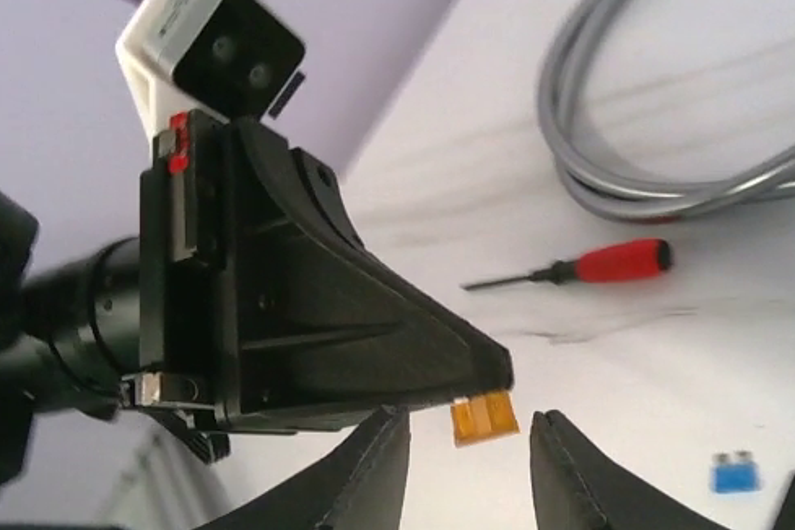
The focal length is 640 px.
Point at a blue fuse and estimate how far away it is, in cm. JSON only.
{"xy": [734, 475], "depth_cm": 29.7}
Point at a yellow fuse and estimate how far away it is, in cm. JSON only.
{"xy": [482, 418], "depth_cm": 17.9}
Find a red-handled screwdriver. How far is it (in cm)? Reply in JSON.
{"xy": [644, 259], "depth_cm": 35.6}
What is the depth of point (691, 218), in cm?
35.5
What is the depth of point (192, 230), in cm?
19.3
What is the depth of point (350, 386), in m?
0.189
